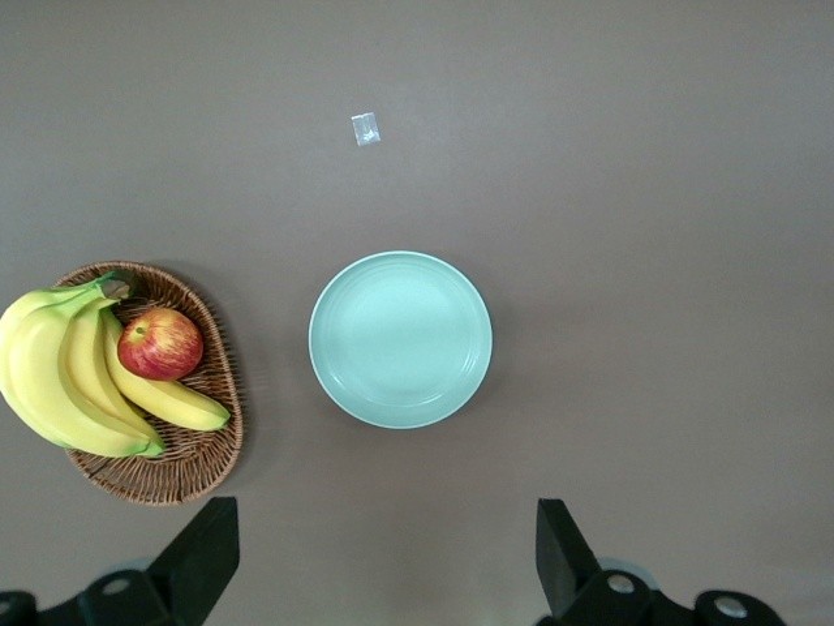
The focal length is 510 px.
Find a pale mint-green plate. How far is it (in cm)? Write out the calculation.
Pixel: (400, 331)
Edge pixels: (309, 340), (491, 340)
Size in the image = 491 - 309 = 182 px
Physical size ≈ 19.8 cm
Distance = focal length × physical size / size in the image = 510 × 19.8 / 182 = 55.5 cm
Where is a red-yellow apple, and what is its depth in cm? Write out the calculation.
Pixel: (160, 344)
Edge pixels: (133, 319), (187, 373)
Size in the image = √((187 - 133)² + (373 - 319)²) = 76 px
Physical size ≈ 7.4 cm
Distance = focal length × physical size / size in the image = 510 × 7.4 / 76 = 49.7 cm
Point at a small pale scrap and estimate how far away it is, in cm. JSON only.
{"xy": [366, 131], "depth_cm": 52.5}
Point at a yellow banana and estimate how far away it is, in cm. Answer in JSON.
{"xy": [175, 403], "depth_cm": 53.0}
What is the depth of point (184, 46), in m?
0.51
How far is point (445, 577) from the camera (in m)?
0.64
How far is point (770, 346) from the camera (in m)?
0.58
